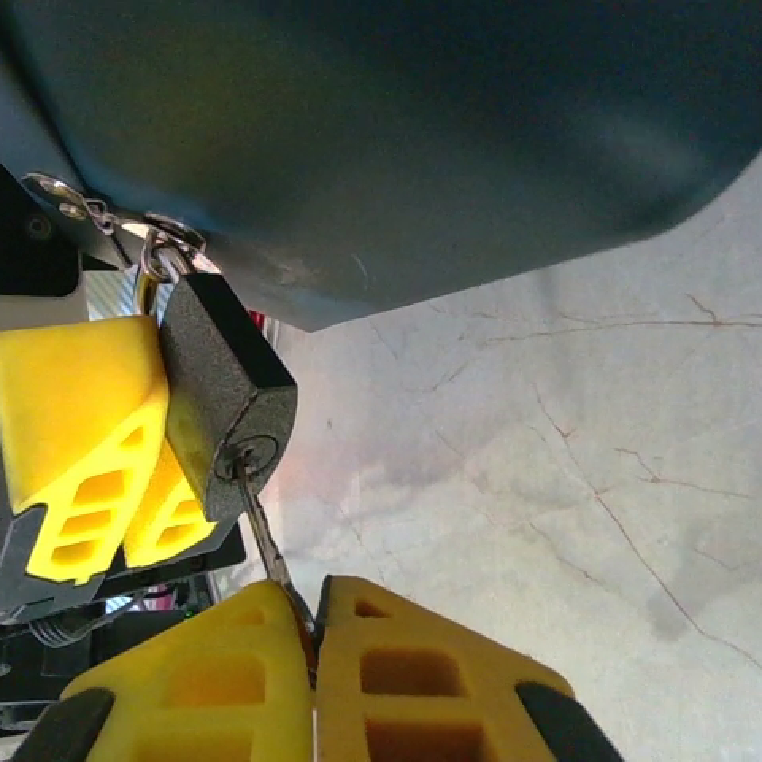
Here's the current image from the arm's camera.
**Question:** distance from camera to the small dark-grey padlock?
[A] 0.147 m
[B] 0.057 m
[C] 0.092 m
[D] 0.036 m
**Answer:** C

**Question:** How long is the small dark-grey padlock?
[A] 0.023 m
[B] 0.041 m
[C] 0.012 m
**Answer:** B

